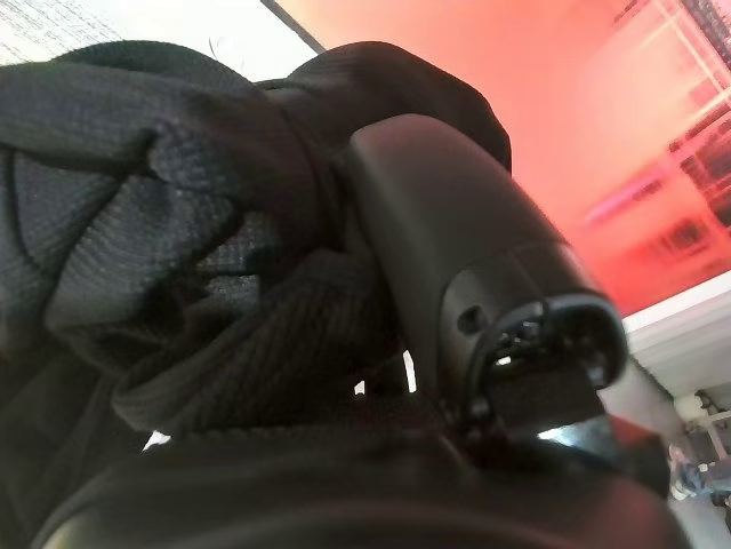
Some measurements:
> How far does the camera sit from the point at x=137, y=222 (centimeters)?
approx. 6.4 cm
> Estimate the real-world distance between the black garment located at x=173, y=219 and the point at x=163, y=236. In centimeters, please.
approx. 0.4 cm
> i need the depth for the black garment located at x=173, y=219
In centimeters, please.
approx. 6.3 cm
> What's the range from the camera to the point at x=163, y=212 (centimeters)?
approx. 6.4 cm
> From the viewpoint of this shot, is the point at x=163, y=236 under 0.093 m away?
yes
